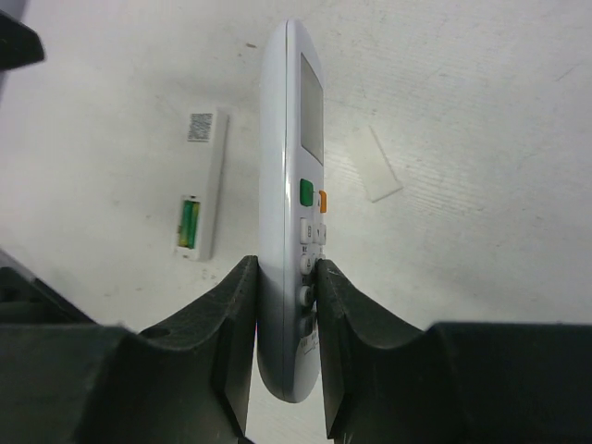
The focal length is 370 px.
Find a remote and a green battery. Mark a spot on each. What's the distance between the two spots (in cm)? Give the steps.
Remote: pixel (292, 198), depth ≈ 12.6 cm
Green battery: pixel (196, 203), depth ≈ 34.9 cm
Offset across the image ≈ 9.3 cm
Depth offset = 34.9 - 12.6 = 22.3 cm
Straight-line distance = sqrt(offset across the image^2 + depth offset^2) = sqrt(9.3^2 + 22.3^2) = 24.2 cm
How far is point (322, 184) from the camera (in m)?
0.15
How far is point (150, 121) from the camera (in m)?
0.40
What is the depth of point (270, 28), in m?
0.35
